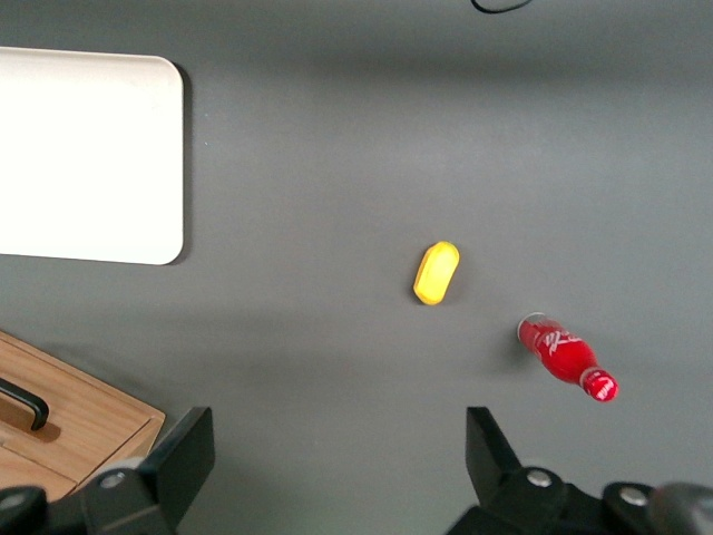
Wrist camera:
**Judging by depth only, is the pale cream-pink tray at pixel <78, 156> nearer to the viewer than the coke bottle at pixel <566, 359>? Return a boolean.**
False

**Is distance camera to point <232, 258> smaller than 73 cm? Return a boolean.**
True

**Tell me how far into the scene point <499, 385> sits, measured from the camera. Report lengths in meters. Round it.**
The camera is 0.60 m from point <499, 385>.

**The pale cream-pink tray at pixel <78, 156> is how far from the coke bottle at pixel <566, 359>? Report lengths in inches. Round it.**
Close to 25 in.

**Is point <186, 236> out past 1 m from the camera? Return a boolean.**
False

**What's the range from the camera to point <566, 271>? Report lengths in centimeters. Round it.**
Approximately 57 cm.

